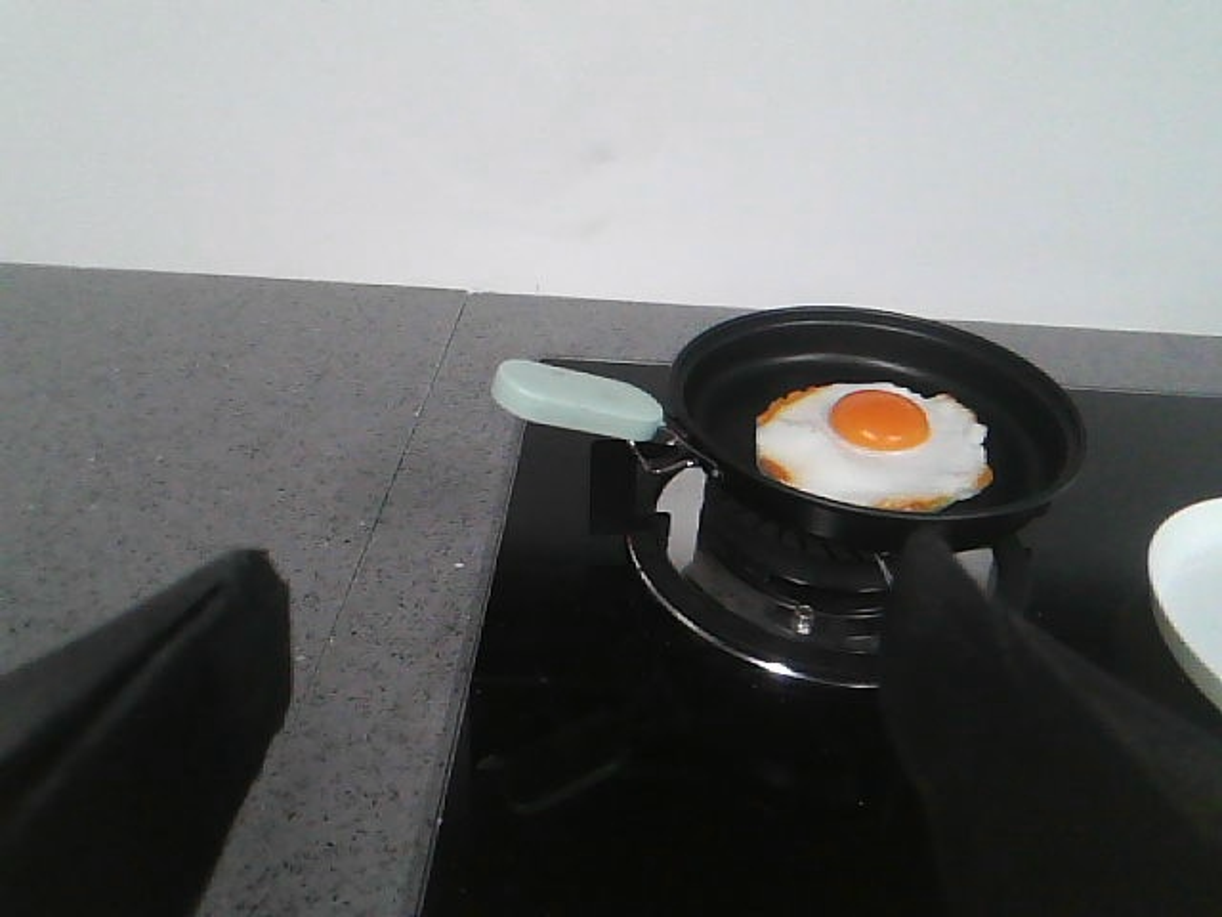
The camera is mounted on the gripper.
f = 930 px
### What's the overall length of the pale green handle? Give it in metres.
The overall length of the pale green handle works out to 0.064 metres.

